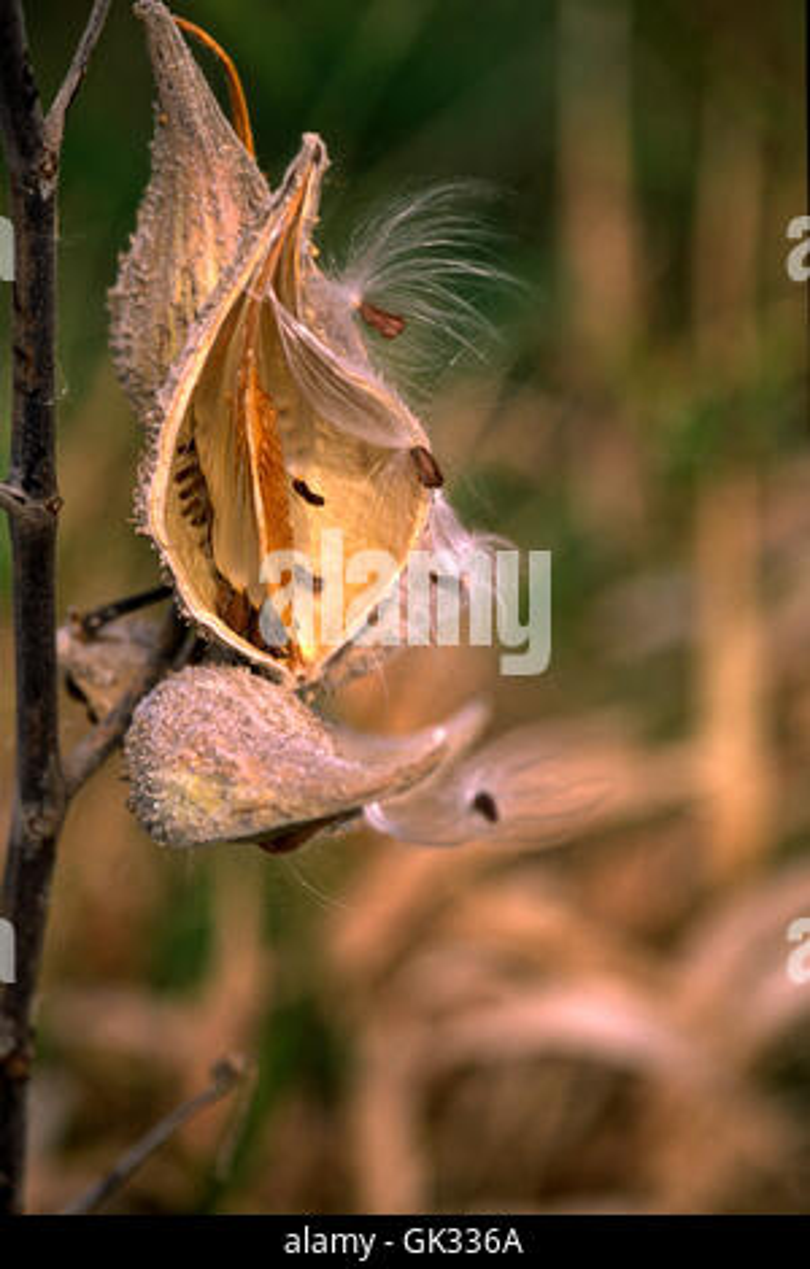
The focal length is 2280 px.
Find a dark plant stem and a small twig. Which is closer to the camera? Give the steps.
Dark plant stem: pixel (160, 1138), depth ≈ 62.2 cm
Small twig: pixel (122, 711), depth ≈ 56.5 cm
Compare the depths: 56.5 < 62.2
Closer to the camera: small twig
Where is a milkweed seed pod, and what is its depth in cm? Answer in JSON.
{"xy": [263, 762], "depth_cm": 49.8}
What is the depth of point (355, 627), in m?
0.546
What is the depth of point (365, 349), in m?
0.548
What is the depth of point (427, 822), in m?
0.571
